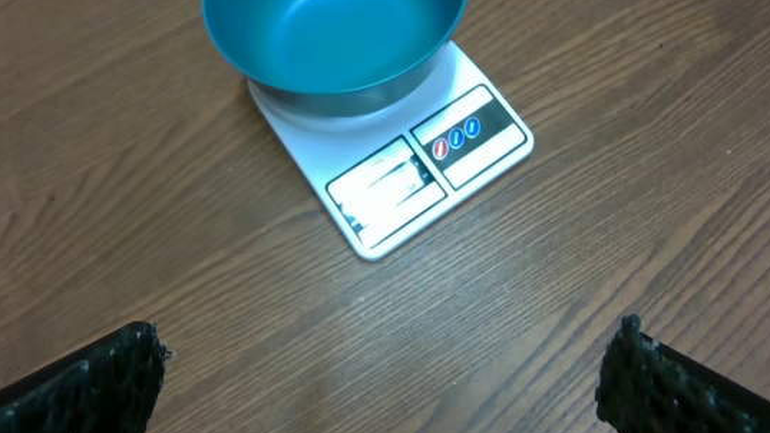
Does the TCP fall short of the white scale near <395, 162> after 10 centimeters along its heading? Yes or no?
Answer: yes
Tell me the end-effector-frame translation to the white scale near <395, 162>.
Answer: right by 0.5 centimeters, down by 5.9 centimeters, forward by 23.3 centimeters
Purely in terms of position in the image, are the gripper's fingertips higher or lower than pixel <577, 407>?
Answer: higher
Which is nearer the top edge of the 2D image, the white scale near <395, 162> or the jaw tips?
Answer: the white scale near <395, 162>
